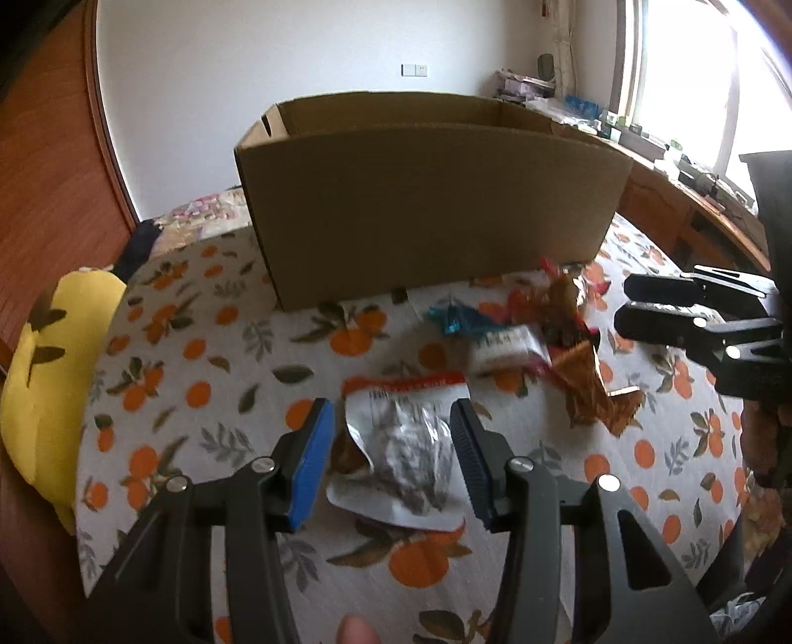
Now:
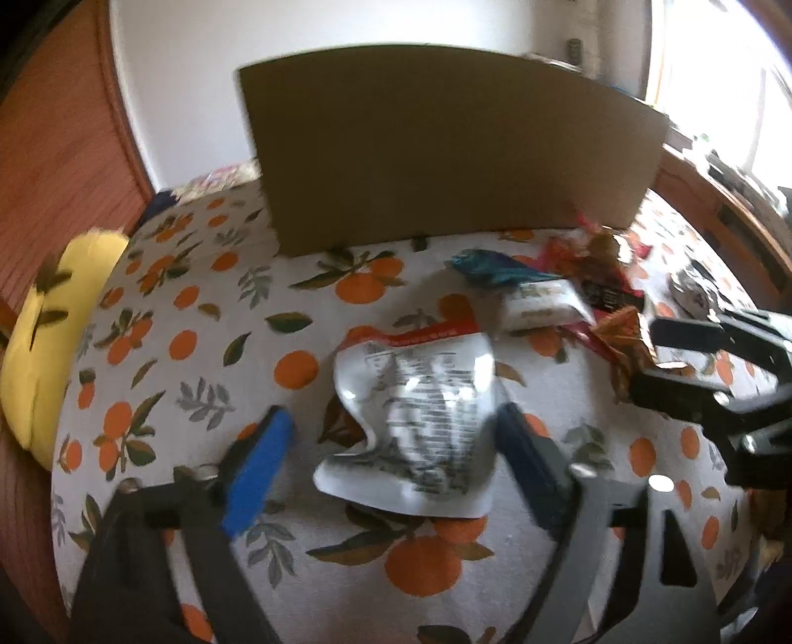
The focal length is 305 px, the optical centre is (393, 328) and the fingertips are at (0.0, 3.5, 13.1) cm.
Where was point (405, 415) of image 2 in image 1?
[398, 449]
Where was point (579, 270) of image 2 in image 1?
[539, 315]
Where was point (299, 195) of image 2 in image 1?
[295, 262]
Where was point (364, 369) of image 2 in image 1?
[369, 411]
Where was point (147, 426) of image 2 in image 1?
[174, 468]
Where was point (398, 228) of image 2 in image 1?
[380, 282]
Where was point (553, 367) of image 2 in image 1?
[515, 401]
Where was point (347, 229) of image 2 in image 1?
[337, 287]
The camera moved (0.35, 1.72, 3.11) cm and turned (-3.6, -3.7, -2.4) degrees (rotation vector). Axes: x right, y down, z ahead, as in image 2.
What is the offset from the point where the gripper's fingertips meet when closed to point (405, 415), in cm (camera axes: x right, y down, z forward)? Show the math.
In image 1: (398, 449)
Lens distortion: too large to triangulate
Depth by eye: about 10.0 cm
Right of the camera = (x - centre x) * depth / focal length = (405 - 393) * 10.0 / 305 = 0.4 cm
Down from the camera = (y - centre y) * depth / focal length = (415 - 328) * 10.0 / 305 = 2.9 cm
Offset = (right, down, depth) - fingertips = (0.4, 2.9, 10.0) - (0.0, 3.5, 13.1) = (0.4, -0.6, -3.1) cm
If I closed now, would that point be between the fingertips? maybe
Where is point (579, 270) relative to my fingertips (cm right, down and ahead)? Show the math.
In image 1: (539, 315)
Lens distortion: too large to triangulate
Depth by eye: about 14.9 cm
Right of the camera: about 10.6 cm
Down from the camera: about -3.4 cm
Offset = (right, down, depth) - fingertips = (10.6, -3.4, 14.9) - (0.0, 3.5, 13.1) = (10.6, -6.9, 1.8) cm
If I closed now, would that point be between the fingertips? no
